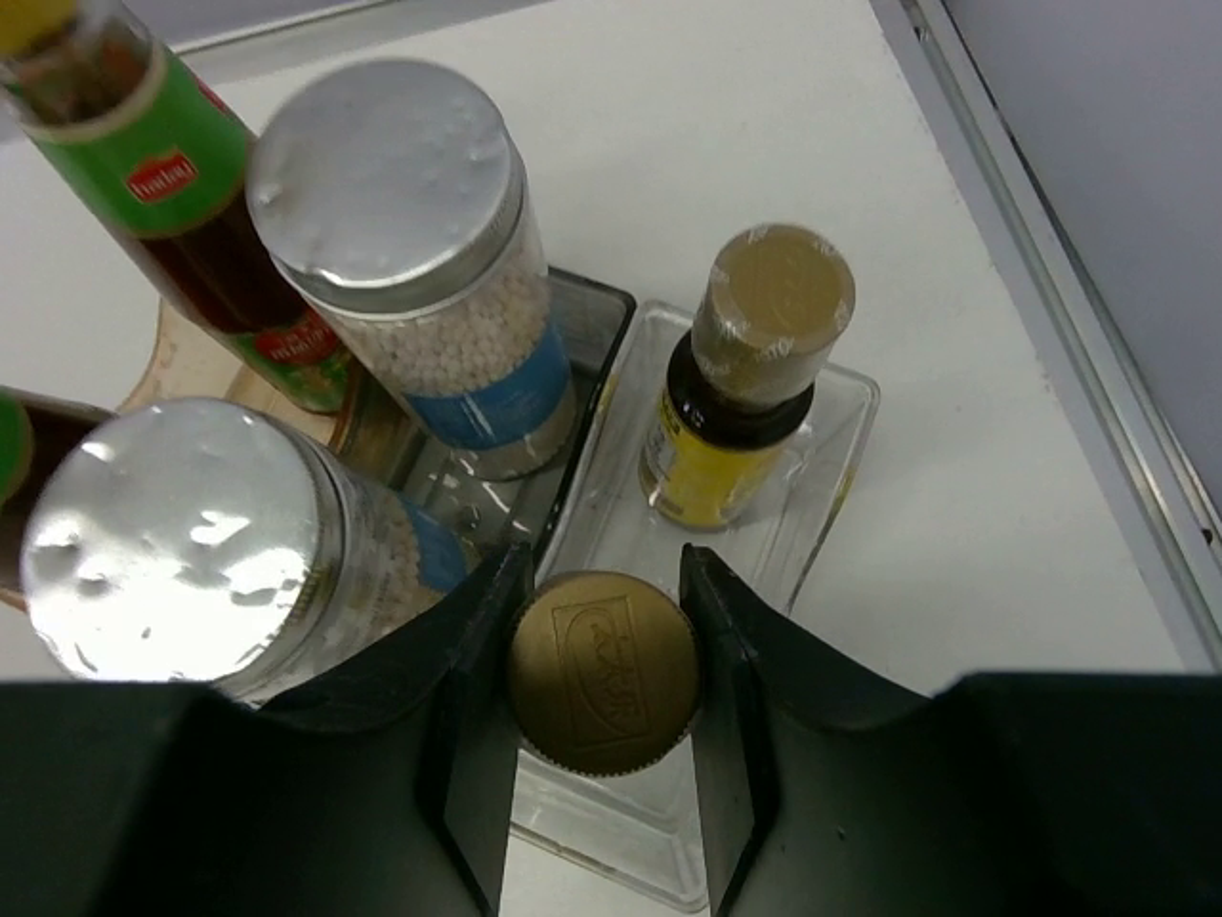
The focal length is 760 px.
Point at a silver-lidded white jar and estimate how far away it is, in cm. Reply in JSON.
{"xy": [388, 195], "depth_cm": 15.2}
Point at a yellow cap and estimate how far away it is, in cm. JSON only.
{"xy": [604, 660], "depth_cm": 10.3}
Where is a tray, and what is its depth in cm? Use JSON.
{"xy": [631, 830], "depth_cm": 25.7}
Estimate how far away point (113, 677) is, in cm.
13.0
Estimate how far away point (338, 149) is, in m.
0.155
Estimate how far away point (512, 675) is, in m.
0.103
